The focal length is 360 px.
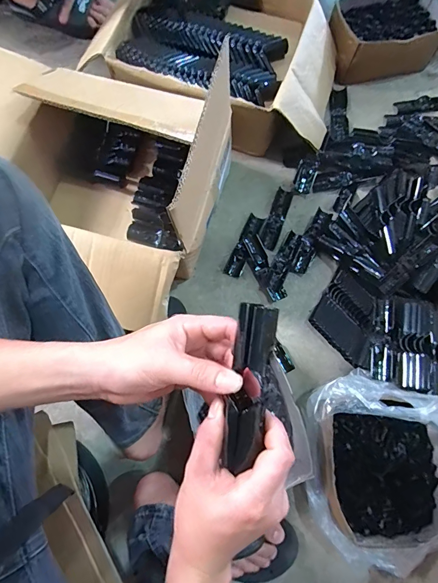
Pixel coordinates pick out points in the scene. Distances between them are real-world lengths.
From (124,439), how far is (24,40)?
35.78 inches

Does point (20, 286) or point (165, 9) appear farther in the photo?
point (165, 9)

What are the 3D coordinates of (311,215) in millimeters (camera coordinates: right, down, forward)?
(175, -144, 687)

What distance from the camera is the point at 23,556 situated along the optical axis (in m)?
0.343

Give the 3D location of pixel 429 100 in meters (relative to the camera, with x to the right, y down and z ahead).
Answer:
(0.447, -0.406, 0.769)

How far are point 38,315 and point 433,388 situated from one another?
53.6cm

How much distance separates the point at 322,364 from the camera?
62.8cm

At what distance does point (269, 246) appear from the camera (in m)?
0.682

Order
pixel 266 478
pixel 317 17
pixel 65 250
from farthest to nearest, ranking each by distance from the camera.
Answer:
pixel 317 17 > pixel 65 250 > pixel 266 478

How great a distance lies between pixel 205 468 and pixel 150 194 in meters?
0.532

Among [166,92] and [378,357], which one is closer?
[378,357]

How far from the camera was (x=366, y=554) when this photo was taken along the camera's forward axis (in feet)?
1.627

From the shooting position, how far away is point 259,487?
25.8 cm

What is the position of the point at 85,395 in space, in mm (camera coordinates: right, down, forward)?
(-113, 89, 308)

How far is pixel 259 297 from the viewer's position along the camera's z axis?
66.5 centimetres

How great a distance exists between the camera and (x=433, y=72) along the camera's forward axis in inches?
30.84

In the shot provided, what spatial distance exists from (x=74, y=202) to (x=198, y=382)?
0.567m

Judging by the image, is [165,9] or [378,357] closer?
[378,357]

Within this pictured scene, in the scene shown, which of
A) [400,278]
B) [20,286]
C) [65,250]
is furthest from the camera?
[400,278]

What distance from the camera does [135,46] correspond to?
667 mm

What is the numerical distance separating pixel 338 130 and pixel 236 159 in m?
0.224

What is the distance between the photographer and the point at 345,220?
0.679 m

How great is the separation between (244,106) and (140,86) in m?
0.197
